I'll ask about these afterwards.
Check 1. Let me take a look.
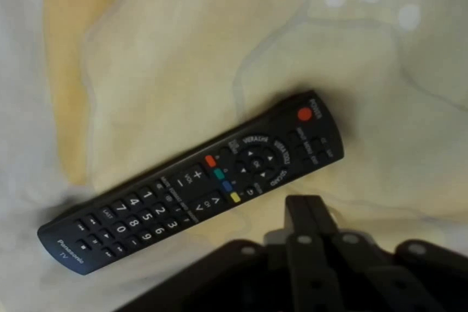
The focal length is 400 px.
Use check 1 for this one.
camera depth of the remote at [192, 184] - 252 mm
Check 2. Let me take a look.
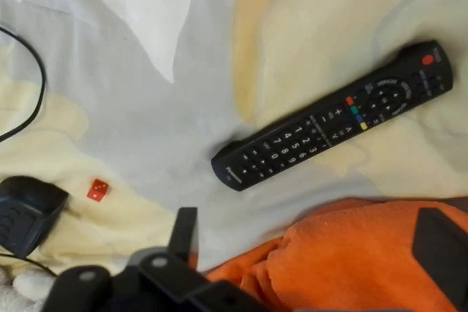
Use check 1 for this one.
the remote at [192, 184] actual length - 210 mm
